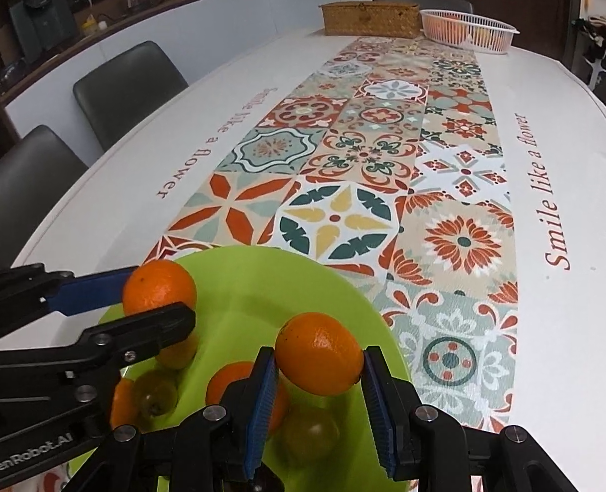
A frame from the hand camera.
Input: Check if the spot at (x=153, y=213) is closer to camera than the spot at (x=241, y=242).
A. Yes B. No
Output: B. No
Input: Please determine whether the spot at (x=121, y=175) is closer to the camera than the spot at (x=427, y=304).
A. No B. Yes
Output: A. No
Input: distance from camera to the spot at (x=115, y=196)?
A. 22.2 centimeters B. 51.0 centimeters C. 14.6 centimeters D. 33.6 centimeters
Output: D. 33.6 centimeters
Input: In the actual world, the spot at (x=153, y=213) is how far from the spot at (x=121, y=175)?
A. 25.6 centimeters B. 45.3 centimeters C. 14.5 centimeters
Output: C. 14.5 centimeters
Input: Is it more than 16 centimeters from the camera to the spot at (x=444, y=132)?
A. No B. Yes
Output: B. Yes
